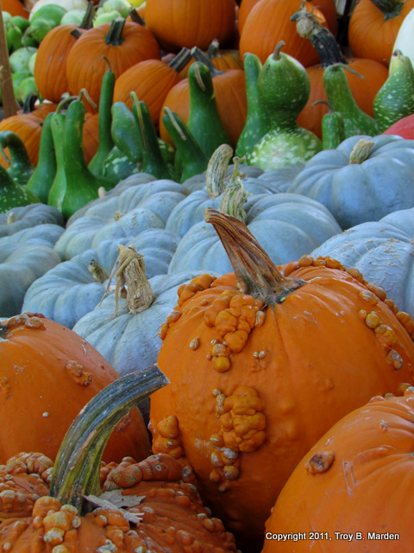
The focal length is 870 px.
Relative to the camera, the ribbed pumpkin at (113, 49) sits at a depth of 210 centimetres.
From the viewpoint, point (272, 247) is farther than the pumpkin stem at (97, 434) by approximately 35 centimetres.
Of the two, the green gourd at (283, 113) and point (221, 460), the one nearest the camera is point (221, 460).
From the viewpoint of this photo, point (358, 80) is 165 centimetres away.
Looking through the camera, point (133, 134) is about 175 centimetres away.
The distance from point (358, 80) to the ribbed pumpkin at (113, 49) is 71 centimetres.
Between the pumpkin stem at (97, 434) and the green gourd at (283, 113), the distance is 93 centimetres.
